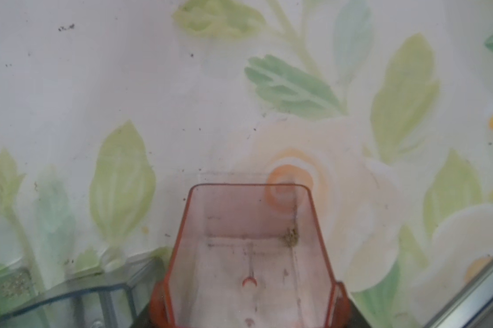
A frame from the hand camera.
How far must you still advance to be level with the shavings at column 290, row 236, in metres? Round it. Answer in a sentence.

The remaining forward travel before the fingers are even with the shavings at column 290, row 236 is 0.04 metres.

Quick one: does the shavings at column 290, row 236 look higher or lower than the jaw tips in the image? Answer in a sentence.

In the image, the shavings at column 290, row 236 appears higher than the jaw tips.

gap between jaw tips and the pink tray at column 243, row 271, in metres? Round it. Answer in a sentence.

From the fingertips, the distance to the pink tray at column 243, row 271 comes to 0.04 metres.

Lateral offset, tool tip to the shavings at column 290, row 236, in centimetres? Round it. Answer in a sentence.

The left/right gap between the gripper fingers and the shavings at column 290, row 236 measures 2 centimetres to the right.

